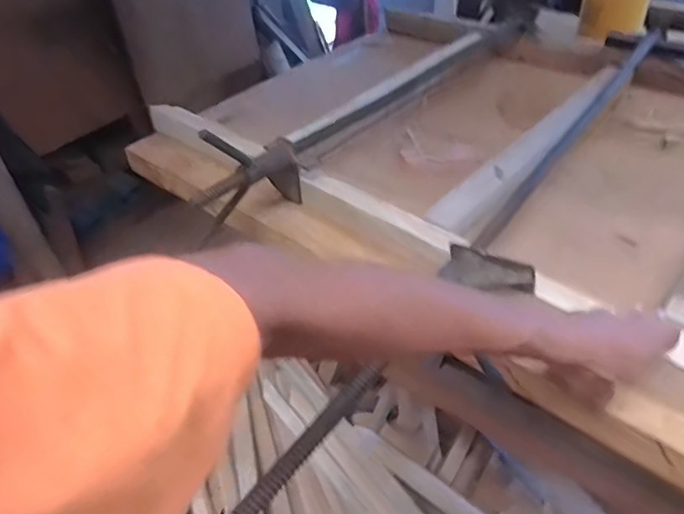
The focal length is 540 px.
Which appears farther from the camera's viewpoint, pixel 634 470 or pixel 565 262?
pixel 634 470

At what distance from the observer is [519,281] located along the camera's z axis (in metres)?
0.57

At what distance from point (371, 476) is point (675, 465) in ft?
3.31

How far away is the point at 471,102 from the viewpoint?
1.03 m

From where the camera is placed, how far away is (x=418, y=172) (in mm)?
893

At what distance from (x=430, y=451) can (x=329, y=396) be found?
1.129ft

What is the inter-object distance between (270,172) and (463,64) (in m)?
0.59

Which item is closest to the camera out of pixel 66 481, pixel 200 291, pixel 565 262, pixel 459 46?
pixel 66 481

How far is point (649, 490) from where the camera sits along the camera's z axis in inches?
54.19

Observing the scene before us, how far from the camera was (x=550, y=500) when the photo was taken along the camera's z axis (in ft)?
4.31

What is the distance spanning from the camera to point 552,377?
54.2 cm

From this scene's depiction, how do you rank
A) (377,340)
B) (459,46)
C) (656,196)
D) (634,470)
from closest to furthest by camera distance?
(377,340) → (656,196) → (459,46) → (634,470)

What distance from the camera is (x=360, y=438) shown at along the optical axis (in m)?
1.45

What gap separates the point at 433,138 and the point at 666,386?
563 millimetres

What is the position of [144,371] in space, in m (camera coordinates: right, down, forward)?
(-0.071, 0.041, 0.196)

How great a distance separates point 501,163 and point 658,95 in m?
0.44

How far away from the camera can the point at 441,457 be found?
153.5 cm

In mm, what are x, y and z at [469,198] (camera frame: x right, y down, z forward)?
(172, -79, 731)

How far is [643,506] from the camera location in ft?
4.53

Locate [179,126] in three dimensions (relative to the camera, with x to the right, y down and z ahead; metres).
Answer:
(-0.288, -0.232, 0.966)

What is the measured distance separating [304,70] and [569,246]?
2.438ft

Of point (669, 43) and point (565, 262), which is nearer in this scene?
point (565, 262)

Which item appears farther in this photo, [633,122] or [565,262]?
[633,122]
